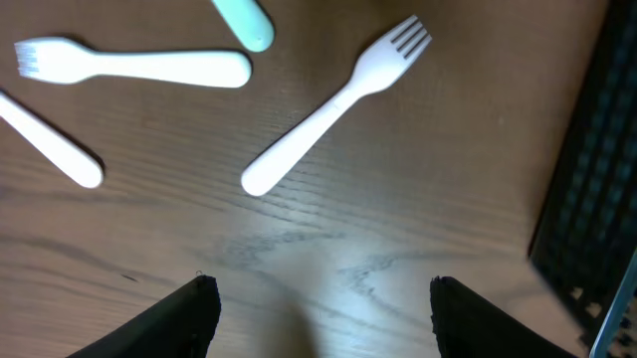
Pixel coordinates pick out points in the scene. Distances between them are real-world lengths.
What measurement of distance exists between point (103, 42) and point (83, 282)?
0.627ft

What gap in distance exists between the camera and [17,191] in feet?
0.80

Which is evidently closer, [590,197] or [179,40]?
[590,197]

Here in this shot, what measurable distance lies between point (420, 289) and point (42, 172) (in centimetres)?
30.1

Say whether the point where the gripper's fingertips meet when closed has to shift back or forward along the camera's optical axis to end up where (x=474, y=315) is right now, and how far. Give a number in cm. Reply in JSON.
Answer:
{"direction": "back", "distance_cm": 2.3}

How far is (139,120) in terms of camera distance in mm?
226

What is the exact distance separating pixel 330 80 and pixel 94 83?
163mm

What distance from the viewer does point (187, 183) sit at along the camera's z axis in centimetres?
23.7

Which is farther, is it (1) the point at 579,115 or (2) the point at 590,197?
(1) the point at 579,115

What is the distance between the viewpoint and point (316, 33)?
0.21m

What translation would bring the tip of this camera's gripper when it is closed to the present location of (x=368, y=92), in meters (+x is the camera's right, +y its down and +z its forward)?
(0.032, -0.090, 0.114)

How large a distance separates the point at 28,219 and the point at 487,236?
352 millimetres

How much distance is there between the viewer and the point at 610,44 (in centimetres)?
18.9

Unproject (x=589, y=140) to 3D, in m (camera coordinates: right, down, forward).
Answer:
(0.163, -0.024, 0.194)

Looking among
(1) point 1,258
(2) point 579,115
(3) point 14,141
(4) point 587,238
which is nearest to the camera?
(4) point 587,238

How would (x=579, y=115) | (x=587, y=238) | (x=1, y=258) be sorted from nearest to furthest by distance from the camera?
1. (x=587, y=238)
2. (x=579, y=115)
3. (x=1, y=258)

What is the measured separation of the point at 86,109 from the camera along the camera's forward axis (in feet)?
0.74

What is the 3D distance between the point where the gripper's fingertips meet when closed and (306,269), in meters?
0.16

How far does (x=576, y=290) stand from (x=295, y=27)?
0.756 feet

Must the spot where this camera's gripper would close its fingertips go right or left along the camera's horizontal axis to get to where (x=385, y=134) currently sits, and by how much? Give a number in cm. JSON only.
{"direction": "right", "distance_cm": 4.5}

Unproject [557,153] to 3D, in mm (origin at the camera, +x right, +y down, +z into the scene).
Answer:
(162, -18, 219)

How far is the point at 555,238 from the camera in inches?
8.29

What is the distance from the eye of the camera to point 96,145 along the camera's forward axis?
0.23 meters

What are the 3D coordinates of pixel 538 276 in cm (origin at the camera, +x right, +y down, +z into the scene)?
(16.6, 7.4, 24.4)

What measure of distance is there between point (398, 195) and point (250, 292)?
0.461 ft

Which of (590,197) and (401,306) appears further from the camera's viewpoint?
(401,306)

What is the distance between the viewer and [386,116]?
21.8cm
